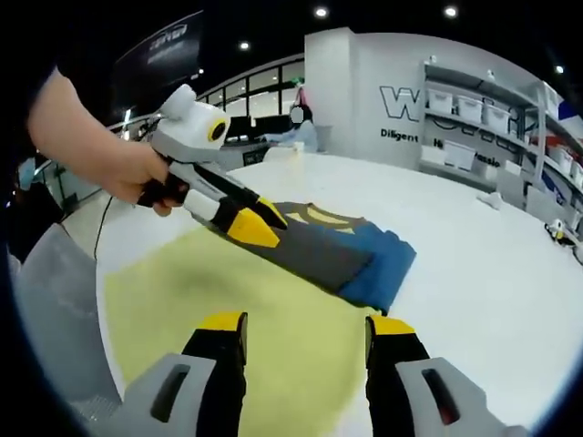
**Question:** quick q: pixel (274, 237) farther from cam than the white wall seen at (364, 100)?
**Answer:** No

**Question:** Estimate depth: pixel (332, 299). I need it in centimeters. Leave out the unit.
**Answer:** 20.2

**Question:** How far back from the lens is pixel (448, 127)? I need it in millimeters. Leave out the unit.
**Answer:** 1637

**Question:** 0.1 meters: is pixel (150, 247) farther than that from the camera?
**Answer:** Yes

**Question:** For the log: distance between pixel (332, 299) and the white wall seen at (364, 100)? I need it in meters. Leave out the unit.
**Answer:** 2.772

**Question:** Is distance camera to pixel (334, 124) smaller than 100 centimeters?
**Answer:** No

